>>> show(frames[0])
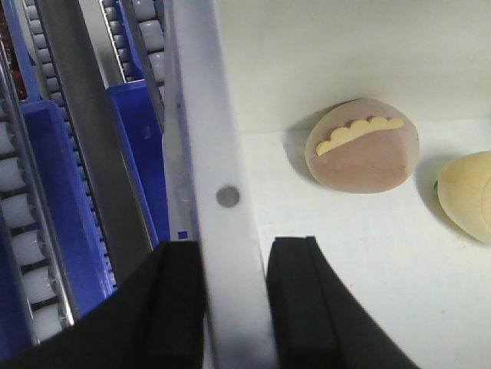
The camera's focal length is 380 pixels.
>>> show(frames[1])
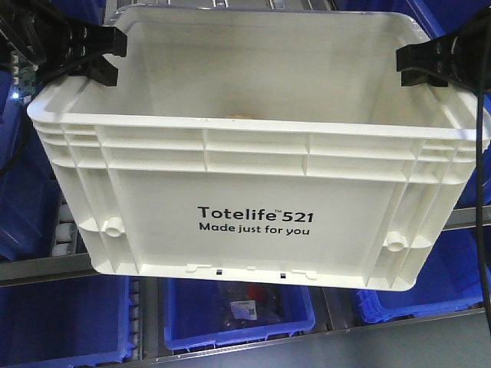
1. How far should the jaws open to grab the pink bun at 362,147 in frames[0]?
Something like 9.2 cm.
